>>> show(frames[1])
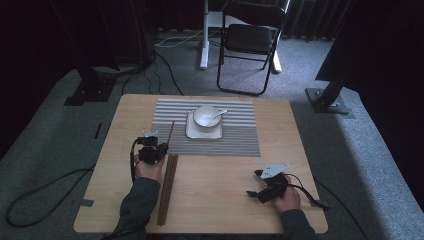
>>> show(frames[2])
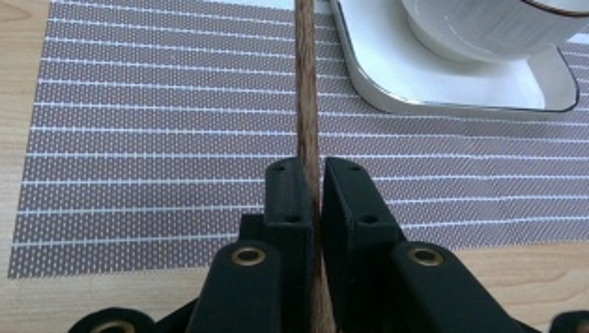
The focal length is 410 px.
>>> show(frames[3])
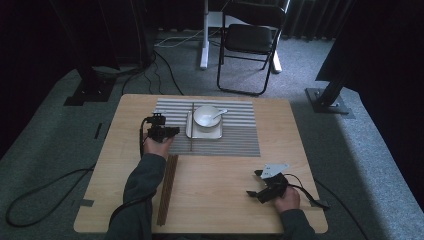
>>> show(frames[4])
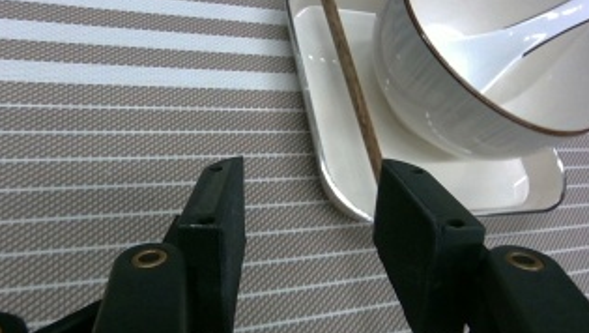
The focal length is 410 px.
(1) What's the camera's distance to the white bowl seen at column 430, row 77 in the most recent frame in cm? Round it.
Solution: 17
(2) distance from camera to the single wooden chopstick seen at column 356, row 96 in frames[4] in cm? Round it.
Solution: 20
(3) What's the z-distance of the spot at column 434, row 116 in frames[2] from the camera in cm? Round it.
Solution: 24
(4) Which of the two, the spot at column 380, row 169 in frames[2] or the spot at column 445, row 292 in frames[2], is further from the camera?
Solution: spot at column 380, row 169 in frames[2]
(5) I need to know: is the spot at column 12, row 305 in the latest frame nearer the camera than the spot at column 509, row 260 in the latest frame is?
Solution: nope
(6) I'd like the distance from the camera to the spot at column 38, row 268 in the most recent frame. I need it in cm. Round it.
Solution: 14
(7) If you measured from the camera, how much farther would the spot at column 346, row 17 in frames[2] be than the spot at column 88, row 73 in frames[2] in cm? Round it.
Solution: 7
